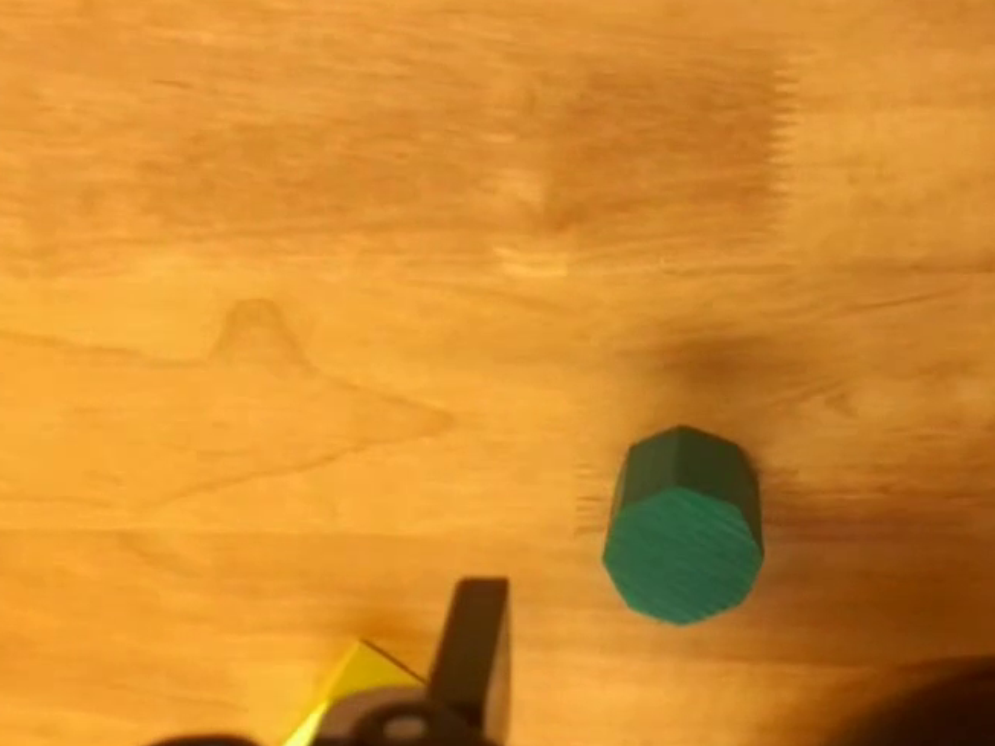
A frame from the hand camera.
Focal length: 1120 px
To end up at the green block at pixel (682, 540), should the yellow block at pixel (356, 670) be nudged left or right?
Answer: right
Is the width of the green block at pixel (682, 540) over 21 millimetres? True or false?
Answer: true
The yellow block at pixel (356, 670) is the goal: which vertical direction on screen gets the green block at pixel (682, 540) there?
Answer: down
